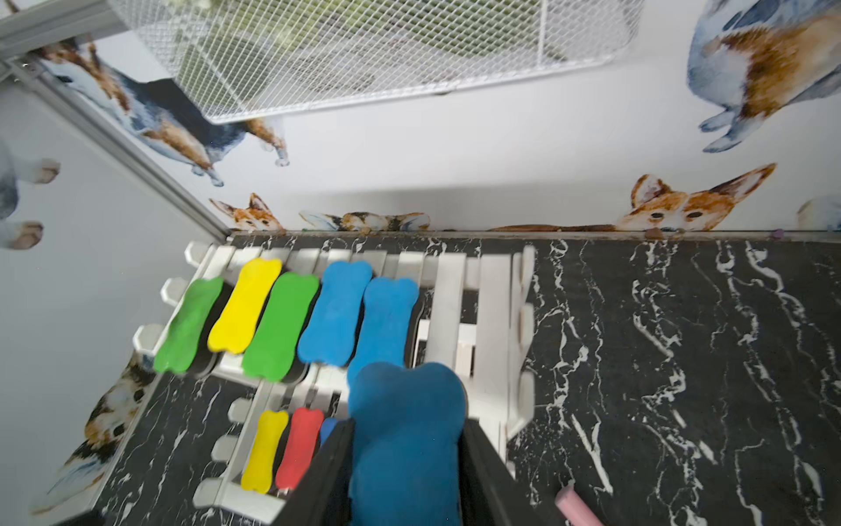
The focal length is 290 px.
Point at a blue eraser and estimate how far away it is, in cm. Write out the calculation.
Position in the image: (328, 338)
Opposite edges: (321, 362), (347, 262)
Size in pixels = √((347 - 321)² + (362 - 262)²) = 103 px
Actual size ≈ 6.7 cm
Depth = focal length × actual size / size in pixels = 290 × 6.7 / 103 = 18.9 cm
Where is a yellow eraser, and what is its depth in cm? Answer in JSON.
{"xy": [232, 333], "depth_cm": 20.9}
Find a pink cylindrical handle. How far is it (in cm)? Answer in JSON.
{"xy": [570, 505], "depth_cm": 6.1}
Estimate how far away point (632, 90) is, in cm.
33.7
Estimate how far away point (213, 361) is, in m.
0.222
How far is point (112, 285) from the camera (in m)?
0.581
